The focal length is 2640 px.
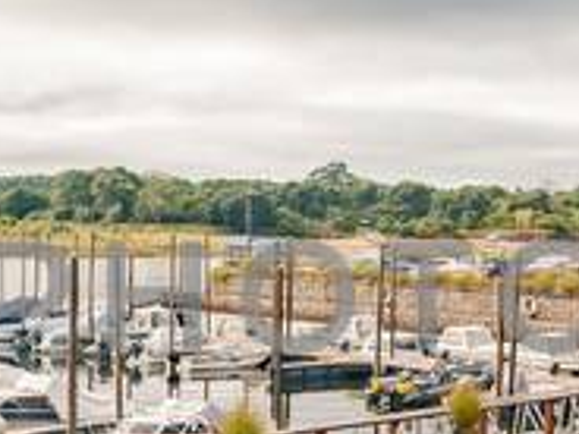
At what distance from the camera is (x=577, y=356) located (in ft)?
215

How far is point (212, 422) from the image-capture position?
47931 mm

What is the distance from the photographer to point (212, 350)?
73.6 metres

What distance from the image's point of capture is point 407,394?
193ft

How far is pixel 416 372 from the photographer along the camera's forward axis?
6465 cm

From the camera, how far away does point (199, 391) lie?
67625mm

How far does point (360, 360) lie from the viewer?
232 ft

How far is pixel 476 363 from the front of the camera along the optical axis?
6343 centimetres
